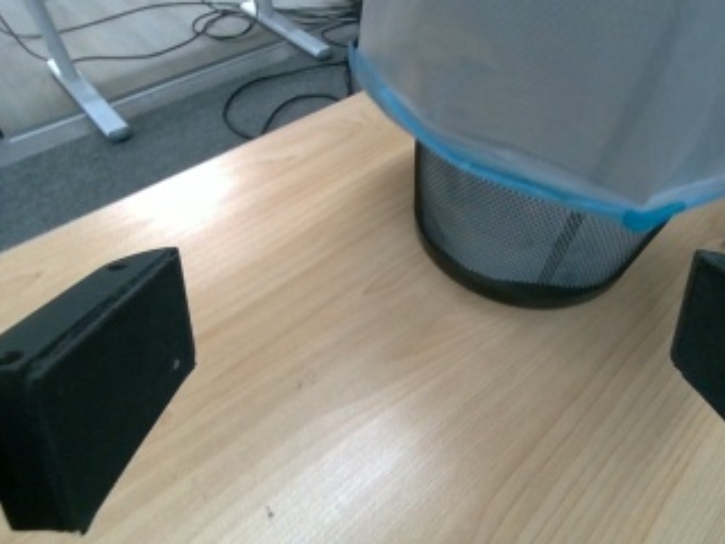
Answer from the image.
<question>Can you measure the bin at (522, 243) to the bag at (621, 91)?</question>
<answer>Around 5.3 inches, point to point.</answer>
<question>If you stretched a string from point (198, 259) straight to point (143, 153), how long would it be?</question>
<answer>approx 48.6 inches</answer>
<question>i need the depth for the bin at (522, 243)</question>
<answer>It's 12.5 inches away.</answer>
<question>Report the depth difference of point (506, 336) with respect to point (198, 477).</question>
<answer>It's 2.3 inches deeper.</answer>
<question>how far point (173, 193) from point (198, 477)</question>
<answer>Straight line: 9.8 inches.</answer>
